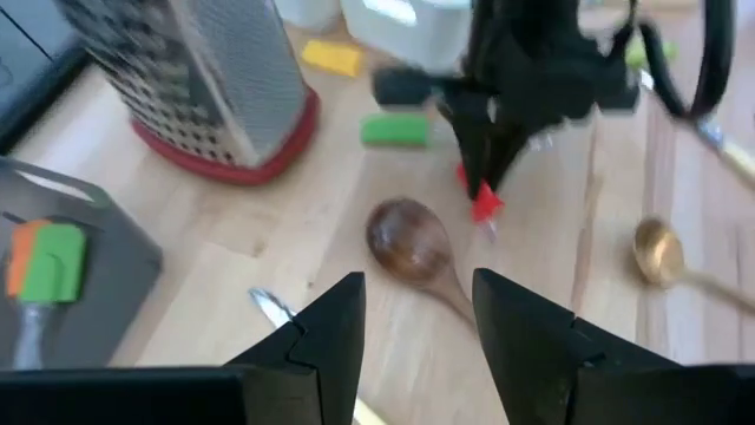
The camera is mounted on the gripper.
Robot, is the slim green utensil seen at (51, 288) under 140 millimeters from your finger tips? Yes or no? no
What's the left/right, up/down, in/out move that gets the jaws onto the grey bin seen at (87, 326)? Reply in plain English. 220 millimeters left, 111 millimeters down and 130 millimeters forward to get there.
How far ahead, along the approach direction, is the green spatula blade seen at (56, 263) from the gripper fingers? Reply in plain English. Something like 153 millimeters.
whats the distance gripper tips -> the wooden spoon seen at (407, 236)
Reply in plain English. 171 millimeters, roughly.
How far is the green spatula blade seen at (56, 263) laterally from where the fingertips are? Reply in plain English. Approximately 251 millimeters left.
